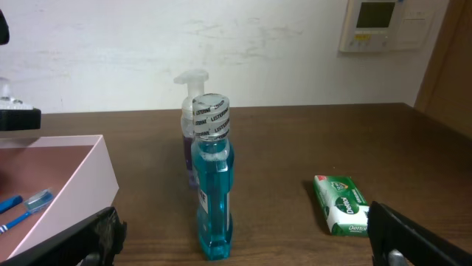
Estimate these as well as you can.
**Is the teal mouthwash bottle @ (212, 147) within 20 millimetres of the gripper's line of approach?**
Nope

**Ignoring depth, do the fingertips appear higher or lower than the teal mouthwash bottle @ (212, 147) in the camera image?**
Lower

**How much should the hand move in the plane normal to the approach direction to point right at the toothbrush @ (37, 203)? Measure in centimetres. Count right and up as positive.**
(-26.2, -14.5)

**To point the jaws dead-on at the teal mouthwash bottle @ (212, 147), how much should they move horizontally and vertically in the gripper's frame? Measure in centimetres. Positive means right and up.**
(-1.9, -2.5)

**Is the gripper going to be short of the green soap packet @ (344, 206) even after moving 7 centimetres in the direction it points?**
Yep

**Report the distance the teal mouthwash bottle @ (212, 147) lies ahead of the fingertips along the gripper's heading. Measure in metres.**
0.108

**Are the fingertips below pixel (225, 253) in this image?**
Nope

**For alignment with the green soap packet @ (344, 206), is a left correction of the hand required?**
Nope

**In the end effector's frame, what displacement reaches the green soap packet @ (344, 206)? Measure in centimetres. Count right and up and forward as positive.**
(13.4, -13.1, 15.5)

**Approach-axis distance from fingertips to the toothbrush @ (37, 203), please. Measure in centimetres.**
17.3

